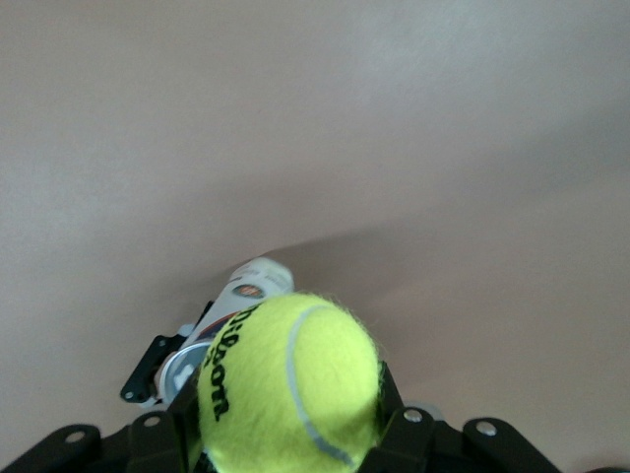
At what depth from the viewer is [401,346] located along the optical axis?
0.465 meters

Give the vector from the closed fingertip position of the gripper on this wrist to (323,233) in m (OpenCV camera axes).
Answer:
(0.018, -0.065, 0.263)

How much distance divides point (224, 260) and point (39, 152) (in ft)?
0.750

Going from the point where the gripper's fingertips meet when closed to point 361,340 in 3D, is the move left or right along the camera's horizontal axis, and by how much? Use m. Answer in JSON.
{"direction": "right", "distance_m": 0.027}

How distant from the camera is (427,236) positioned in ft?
1.402

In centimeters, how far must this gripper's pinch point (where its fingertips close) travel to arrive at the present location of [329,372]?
4.8

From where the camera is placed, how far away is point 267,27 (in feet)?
1.216

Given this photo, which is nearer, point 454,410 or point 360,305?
point 360,305

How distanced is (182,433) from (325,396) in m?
0.045

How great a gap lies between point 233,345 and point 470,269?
0.371 meters

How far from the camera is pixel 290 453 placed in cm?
11.0

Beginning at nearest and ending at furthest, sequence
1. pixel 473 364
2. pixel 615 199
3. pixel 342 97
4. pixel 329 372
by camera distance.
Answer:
pixel 329 372 → pixel 342 97 → pixel 615 199 → pixel 473 364

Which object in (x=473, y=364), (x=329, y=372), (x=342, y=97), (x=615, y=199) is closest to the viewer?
(x=329, y=372)

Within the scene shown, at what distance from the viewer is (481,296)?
44.6cm

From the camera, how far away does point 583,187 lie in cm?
41.0

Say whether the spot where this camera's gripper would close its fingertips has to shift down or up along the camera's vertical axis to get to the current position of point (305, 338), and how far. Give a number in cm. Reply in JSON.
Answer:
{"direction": "up", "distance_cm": 2.6}

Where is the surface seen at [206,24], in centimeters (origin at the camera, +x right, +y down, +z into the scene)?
(-10.9, -21.0, 37.1)

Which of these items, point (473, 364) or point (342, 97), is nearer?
point (342, 97)

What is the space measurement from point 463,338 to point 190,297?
0.332 meters

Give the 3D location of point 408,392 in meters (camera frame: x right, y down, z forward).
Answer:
(0.116, 0.197, 0.484)

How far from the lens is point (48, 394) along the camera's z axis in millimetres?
491

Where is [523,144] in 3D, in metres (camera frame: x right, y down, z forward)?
(0.217, -0.099, 0.398)

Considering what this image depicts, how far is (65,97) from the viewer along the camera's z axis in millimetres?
391

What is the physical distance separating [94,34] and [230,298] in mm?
298

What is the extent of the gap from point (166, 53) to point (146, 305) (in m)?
0.282

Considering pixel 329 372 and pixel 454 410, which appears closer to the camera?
pixel 329 372

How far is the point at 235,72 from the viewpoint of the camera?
1.255 feet
